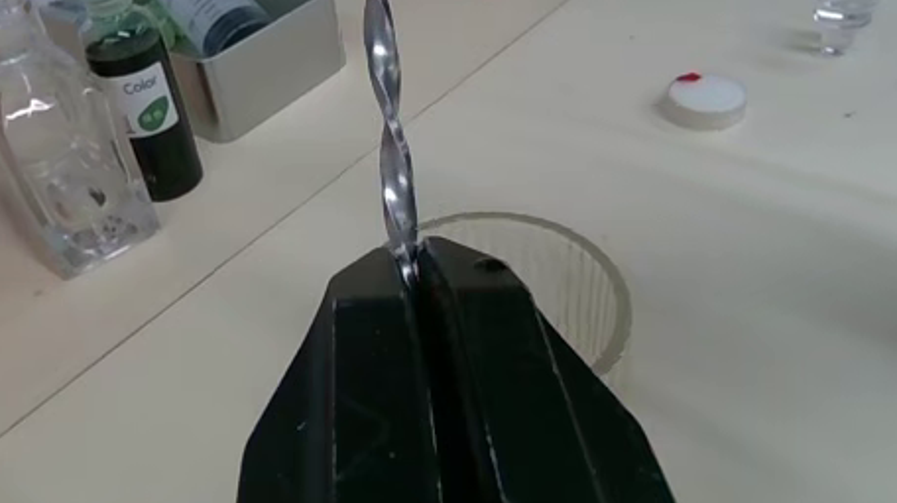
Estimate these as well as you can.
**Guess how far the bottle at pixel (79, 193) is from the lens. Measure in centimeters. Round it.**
35 cm

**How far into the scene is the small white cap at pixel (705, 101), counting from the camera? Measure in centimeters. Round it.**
39 cm

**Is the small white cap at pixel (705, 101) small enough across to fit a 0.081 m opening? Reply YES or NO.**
YES

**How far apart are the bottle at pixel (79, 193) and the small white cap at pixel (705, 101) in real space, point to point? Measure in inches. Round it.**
12 in

